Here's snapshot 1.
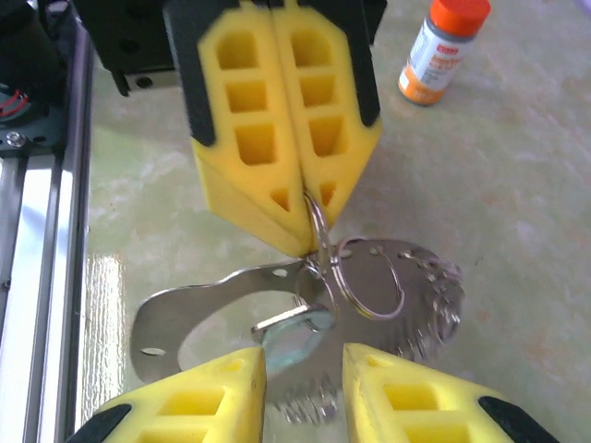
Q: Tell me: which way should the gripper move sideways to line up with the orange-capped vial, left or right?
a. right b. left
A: a
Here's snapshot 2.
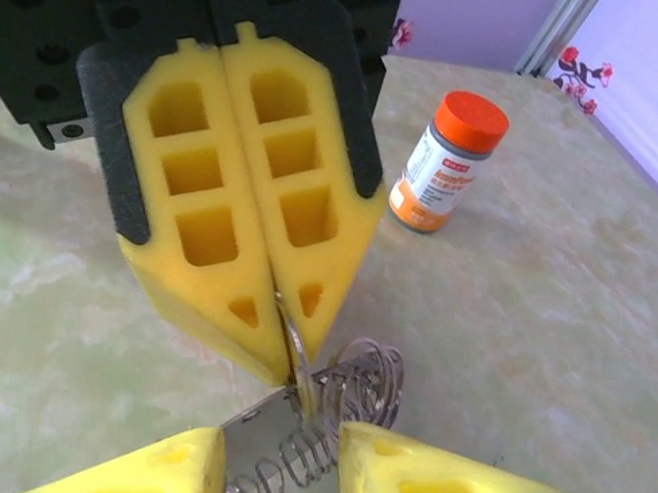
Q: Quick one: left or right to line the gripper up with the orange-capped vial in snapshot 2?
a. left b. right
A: b
